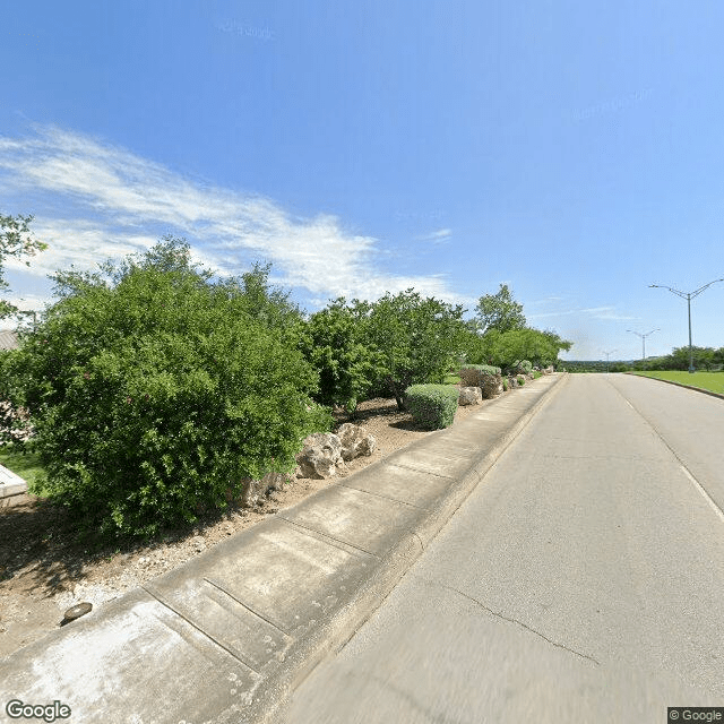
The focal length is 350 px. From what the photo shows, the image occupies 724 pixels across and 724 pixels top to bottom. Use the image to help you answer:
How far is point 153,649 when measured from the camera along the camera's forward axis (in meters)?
2.52

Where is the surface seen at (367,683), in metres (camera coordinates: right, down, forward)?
(0.03, 2.19, 2.41)

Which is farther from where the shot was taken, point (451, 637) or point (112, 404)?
point (112, 404)

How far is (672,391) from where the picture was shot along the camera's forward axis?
2055 cm

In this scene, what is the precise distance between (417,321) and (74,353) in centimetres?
978

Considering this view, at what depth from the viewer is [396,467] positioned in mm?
6383

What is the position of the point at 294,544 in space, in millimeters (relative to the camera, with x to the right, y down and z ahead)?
(-744, 2020, 3912)

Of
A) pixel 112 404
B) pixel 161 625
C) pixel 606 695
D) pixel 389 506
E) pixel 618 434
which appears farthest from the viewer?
pixel 618 434

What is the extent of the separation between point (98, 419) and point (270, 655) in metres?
3.13

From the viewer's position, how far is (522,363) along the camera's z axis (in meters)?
36.2

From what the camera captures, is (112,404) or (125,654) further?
(112,404)

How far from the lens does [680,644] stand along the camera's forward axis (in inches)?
105

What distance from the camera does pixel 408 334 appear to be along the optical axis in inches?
476

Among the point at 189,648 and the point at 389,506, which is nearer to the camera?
the point at 189,648

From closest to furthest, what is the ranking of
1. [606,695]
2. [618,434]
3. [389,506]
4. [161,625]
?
1. [606,695]
2. [161,625]
3. [389,506]
4. [618,434]

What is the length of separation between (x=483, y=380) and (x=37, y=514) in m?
16.2

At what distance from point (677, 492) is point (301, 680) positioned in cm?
617

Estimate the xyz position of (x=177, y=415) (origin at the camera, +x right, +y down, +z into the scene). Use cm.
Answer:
(-207, 60, 396)

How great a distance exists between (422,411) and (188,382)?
6721 millimetres

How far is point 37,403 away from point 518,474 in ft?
24.2

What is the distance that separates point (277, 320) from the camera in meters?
14.7

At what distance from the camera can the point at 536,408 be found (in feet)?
47.1

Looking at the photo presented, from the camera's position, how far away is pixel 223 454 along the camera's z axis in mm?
4090
